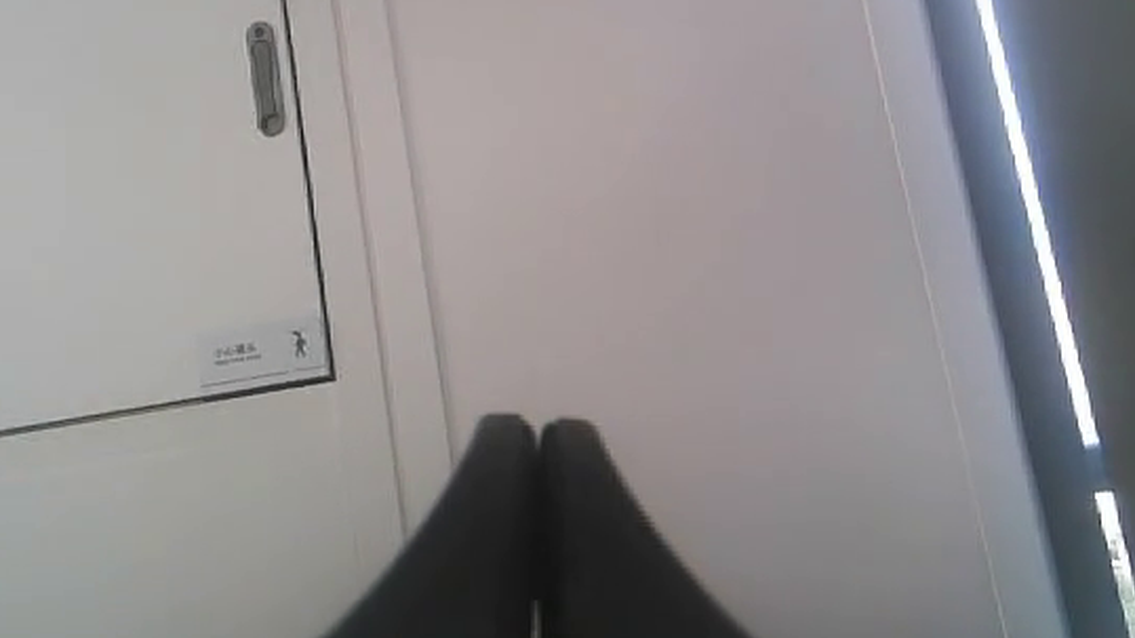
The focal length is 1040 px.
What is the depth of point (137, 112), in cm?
115.9
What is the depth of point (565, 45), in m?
1.155
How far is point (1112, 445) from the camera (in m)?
1.004
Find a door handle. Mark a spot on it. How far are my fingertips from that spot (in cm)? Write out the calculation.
Where the fingertips would meet: pixel (548, 510), depth ≈ 12.0 cm
Door handle: pixel (266, 81), depth ≈ 115.9 cm
Ahead = object depth - fingertip depth = 115.9 - 12.0 = 103.9 cm
Right of the fingertips ≈ -30.1 cm
Down from the fingertips ≈ -18.7 cm
Distance = sqrt(ahead^2 + right^2 + down^2) = sqrt(103.9^2 + (-30.1)^2 + (-18.7)^2) = 109.8 cm
